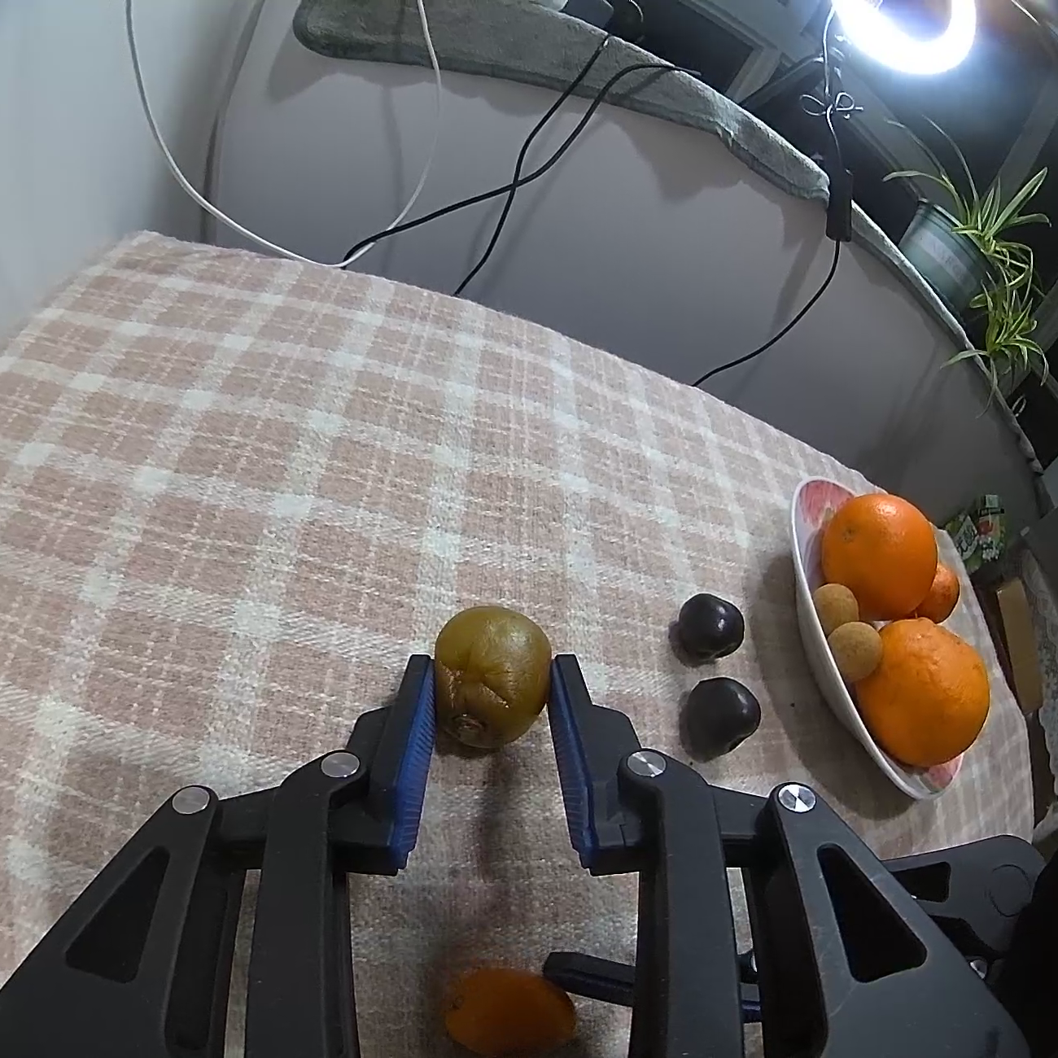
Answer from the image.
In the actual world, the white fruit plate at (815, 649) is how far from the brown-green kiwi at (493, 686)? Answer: 5.3 in
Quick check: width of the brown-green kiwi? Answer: 1.0 in
